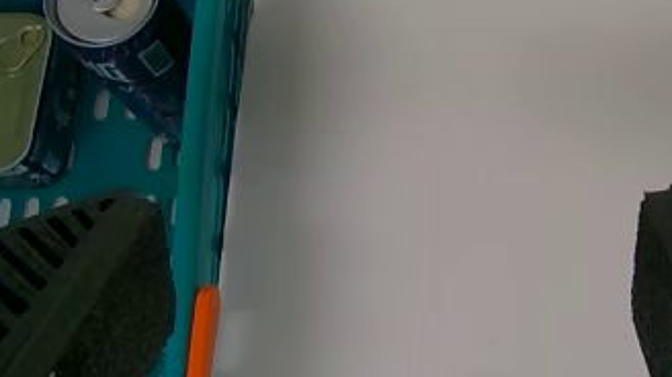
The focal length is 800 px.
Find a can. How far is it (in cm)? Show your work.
Position in the image: (109, 5)
Edge pixels: (95, 73), (178, 2)
Size in pixels = sqrt((178 - 95)**2 + (73 - 2)**2) = 109 px
Real size ~ 5.1 cm
Depth = focal length * real size / size in pixels = 800 * 5.1 / 109 = 37.4 cm
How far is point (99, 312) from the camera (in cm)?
9.3
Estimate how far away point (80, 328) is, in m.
0.09
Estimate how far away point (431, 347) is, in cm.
33.3
